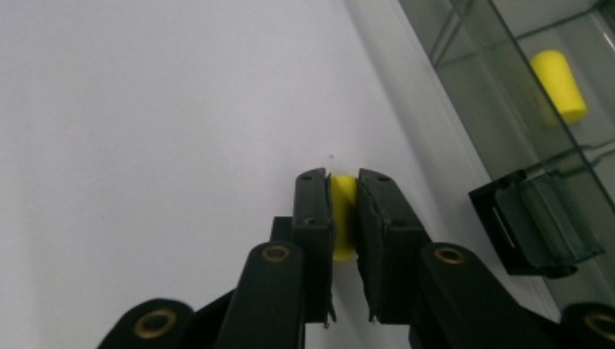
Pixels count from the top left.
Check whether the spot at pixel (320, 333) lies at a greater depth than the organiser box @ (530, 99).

yes

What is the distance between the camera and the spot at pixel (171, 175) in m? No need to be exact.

0.12

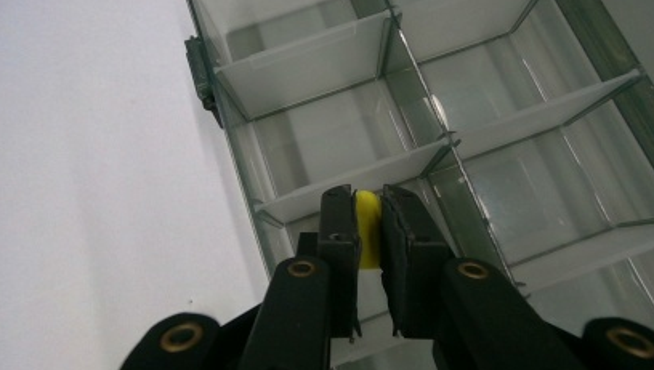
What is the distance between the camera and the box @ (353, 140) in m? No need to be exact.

0.15

